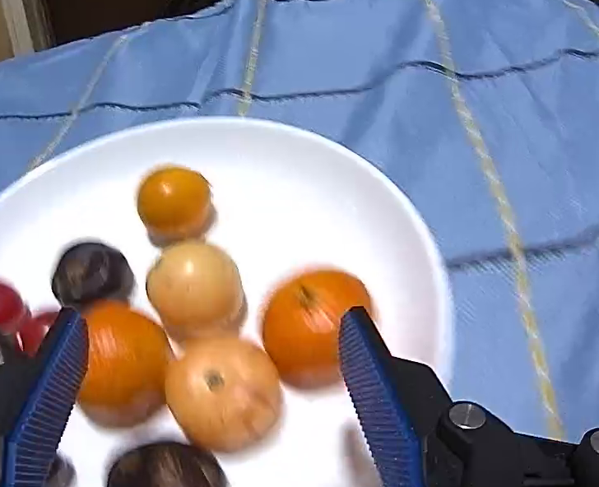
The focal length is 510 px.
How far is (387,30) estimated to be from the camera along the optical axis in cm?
38.6

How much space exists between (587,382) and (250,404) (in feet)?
0.432

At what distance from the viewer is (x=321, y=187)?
0.836 ft

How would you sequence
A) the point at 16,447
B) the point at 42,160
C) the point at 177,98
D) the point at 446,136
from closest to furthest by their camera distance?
the point at 16,447
the point at 446,136
the point at 42,160
the point at 177,98

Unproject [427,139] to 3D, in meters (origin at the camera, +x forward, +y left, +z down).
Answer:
(0.299, -0.079, -0.061)

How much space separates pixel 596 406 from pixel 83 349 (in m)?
0.176

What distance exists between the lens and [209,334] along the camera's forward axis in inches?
7.64

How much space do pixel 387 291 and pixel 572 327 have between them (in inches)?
3.46

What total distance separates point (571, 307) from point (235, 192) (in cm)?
18.2

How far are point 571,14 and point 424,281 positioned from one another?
335 mm

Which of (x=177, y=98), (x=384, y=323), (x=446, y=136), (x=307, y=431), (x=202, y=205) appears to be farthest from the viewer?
(x=177, y=98)

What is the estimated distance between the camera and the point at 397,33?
1.234 ft

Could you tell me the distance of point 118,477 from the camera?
15.6 cm

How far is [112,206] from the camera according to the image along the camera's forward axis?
27.6cm

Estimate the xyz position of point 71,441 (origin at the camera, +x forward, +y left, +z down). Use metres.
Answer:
(0.188, 0.093, 0.087)

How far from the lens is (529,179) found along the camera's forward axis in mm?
265

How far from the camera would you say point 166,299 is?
19.3 centimetres

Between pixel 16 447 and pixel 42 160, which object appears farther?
pixel 42 160

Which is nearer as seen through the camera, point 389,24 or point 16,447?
point 16,447

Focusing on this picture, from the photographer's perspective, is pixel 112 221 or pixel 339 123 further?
pixel 339 123

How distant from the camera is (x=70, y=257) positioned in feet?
0.745

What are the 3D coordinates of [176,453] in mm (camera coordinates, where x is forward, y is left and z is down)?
(162, 40, 74)

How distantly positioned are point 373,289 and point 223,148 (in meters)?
0.119
